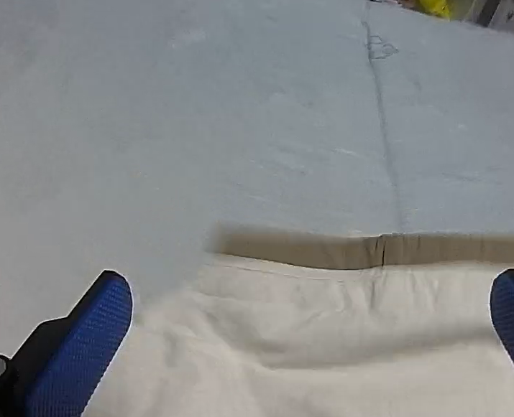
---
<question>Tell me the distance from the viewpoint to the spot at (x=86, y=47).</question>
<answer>53.6 centimeters.</answer>
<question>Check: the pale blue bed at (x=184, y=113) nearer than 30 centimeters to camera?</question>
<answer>No.</answer>
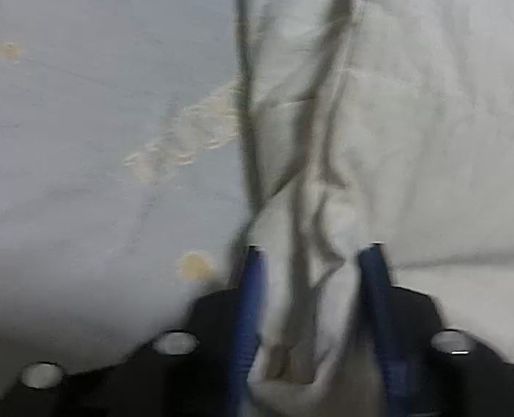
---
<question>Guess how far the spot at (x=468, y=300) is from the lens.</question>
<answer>11.5 centimeters.</answer>
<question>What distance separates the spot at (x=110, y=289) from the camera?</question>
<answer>12.1 centimeters.</answer>
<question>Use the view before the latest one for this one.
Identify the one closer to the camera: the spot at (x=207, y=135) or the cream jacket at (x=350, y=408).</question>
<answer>The cream jacket at (x=350, y=408).</answer>
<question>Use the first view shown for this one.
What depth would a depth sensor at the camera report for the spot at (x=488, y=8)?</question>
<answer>155.8 centimeters.</answer>
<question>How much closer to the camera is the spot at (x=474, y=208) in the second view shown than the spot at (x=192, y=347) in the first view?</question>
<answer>16.5 centimeters.</answer>
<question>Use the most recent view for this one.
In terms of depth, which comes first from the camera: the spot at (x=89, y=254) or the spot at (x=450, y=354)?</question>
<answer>The spot at (x=450, y=354).</answer>
